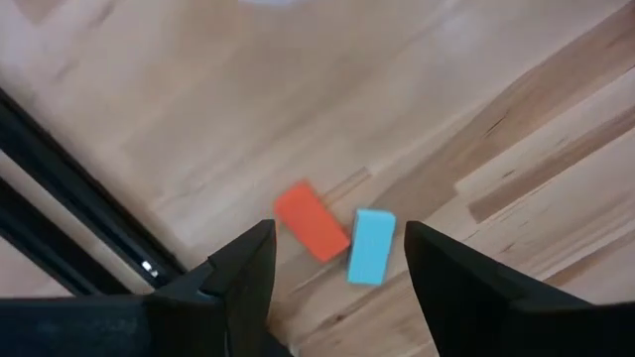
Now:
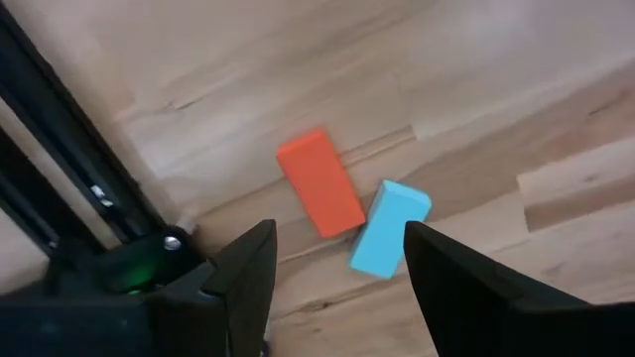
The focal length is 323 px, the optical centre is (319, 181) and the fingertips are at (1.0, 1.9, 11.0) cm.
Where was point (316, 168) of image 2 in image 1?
[304, 211]
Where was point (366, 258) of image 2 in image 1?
[359, 272]
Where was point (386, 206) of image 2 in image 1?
[363, 229]
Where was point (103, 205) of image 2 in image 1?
[152, 276]
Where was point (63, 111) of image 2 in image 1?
[113, 211]
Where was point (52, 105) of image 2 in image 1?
[103, 208]
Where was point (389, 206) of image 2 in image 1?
[365, 228]
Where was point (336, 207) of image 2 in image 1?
[326, 237]
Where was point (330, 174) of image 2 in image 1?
[316, 213]
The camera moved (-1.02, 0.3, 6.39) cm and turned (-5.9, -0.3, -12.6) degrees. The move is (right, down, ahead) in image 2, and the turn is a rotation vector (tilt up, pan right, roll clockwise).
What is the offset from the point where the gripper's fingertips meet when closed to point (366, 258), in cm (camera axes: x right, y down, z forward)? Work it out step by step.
In image 1: (359, 272)
Lens distortion: small
With the camera's turn undone = (359, 272) rotated by (5.9, 0.3, 12.6) degrees = (343, 244)
Parallax in x = 343 - 366 = -23 px
Pixels from centre = 343 - 319 = 24 px
Depth = (focal length * move right - pixels from centre * move ahead) / parallax = (323 * (-1.02) - 24 * 6.39) / (-23) = (-329.46 - 153.36) / (-23) = -482.82 / (-23) = 21.0 cm
Right of the camera = (x - centre x) * depth / focal length = (366 - 319) * 21.0 / 323 = 3.1 cm
Down from the camera = (y - centre y) * depth / focal length = (258 - 181) * 21.0 / 323 = 5.0 cm
From the fingertips = (right, down, depth) - fingertips = (3.1, 5.0, 21.0) - (1.0, 1.9, 11.0) = (2.1, 3.1, 10.0) cm
If I closed now, would that point be between the fingertips? no
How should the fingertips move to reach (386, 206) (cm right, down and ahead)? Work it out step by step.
In image 1: (363, 229)
Lens distortion: small
With the camera's turn undone = (363, 229) rotated by (5.9, 0.3, 12.6) degrees = (356, 204)
Parallax in x = 356 - 386 = -30 px
Pixels from centre = 356 - 319 = 37 px
Depth = (focal length * move right - pixels from centre * move ahead) / parallax = (323 * (-1.02) - 37 * 6.39) / (-30) = (-329.46 - 236.43) / (-30) = -565.89 / (-30) = 18.9 cm
Right of the camera = (x - centre x) * depth / focal length = (386 - 319) * 18.9 / 323 = 3.9 cm
Down from the camera = (y - centre y) * depth / focal length = (206 - 181) * 18.9 / 323 = 1.5 cm
From the fingertips = (right, down, depth) - fingertips = (3.9, 1.5, 18.9) - (1.0, 1.9, 11.0) = (2.9, -0.4, 7.9) cm
If I closed now, would that point be between the fingertips? no
